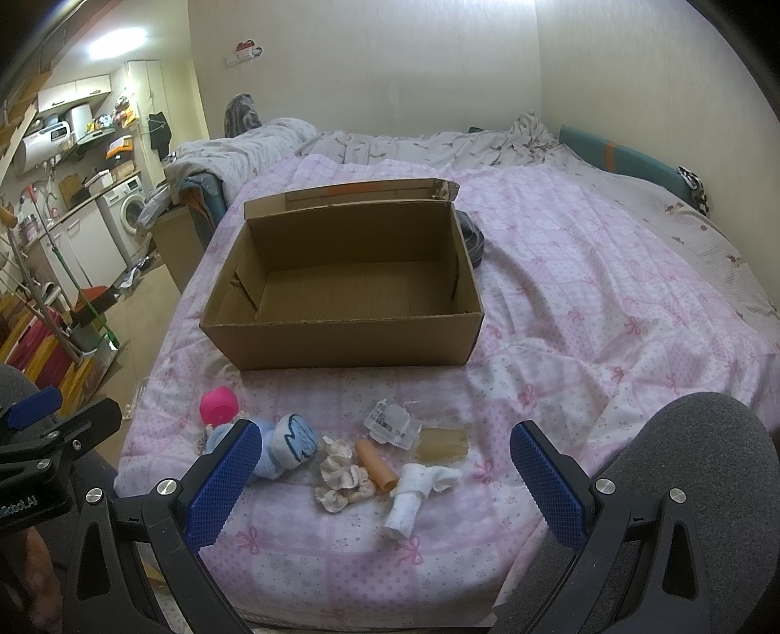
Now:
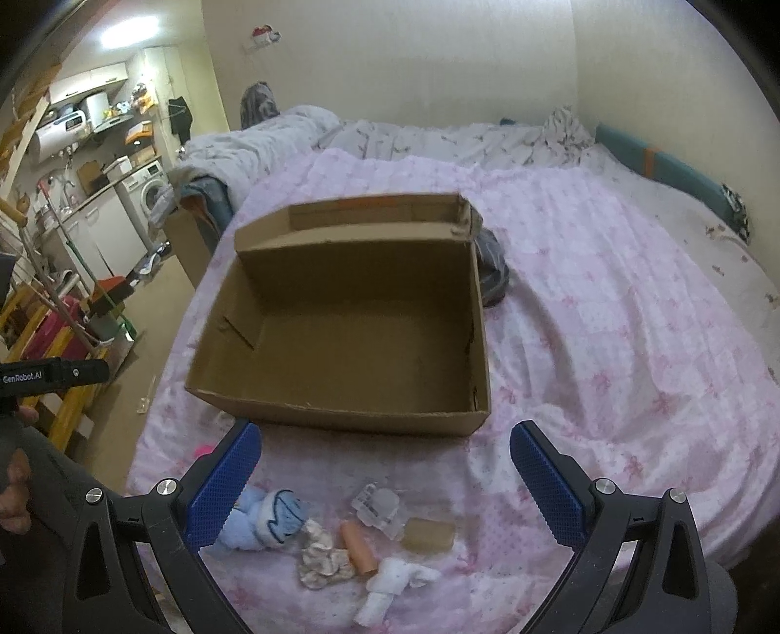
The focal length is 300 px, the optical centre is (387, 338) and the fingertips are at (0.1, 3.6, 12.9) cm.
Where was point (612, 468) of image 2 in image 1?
[599, 378]
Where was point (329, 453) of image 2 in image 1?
[336, 384]
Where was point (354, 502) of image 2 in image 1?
[366, 422]
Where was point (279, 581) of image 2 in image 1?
[293, 511]
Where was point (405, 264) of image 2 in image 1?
[395, 224]
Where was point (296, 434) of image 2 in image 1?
[302, 373]
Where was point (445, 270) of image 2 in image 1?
[429, 229]
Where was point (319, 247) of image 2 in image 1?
[320, 211]
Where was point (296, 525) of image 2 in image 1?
[311, 447]
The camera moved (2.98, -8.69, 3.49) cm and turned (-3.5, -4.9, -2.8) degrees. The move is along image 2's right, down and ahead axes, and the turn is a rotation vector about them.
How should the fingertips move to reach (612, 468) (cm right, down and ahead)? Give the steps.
Same point in image 1: (599, 378)
Lens distortion: too large to triangulate
Depth by eye: about 20.4 cm
Right of the camera: about 21.2 cm
Down from the camera: about 12.3 cm
Offset = (right, down, depth) - fingertips = (21.2, 12.3, 20.4) - (0.1, 3.6, 12.9) = (21.1, 8.7, 7.5) cm
Between the fingers? no
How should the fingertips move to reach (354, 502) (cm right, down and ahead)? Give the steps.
Same point in image 1: (366, 422)
Lens distortion: too large to triangulate
Depth by eye: about 24.1 cm
Right of the camera: about -3.0 cm
Down from the camera: about 14.9 cm
Offset = (right, down, depth) - fingertips = (-3.0, 14.9, 24.1) - (0.1, 3.6, 12.9) = (-3.1, 11.3, 11.2) cm
Between the fingers? no
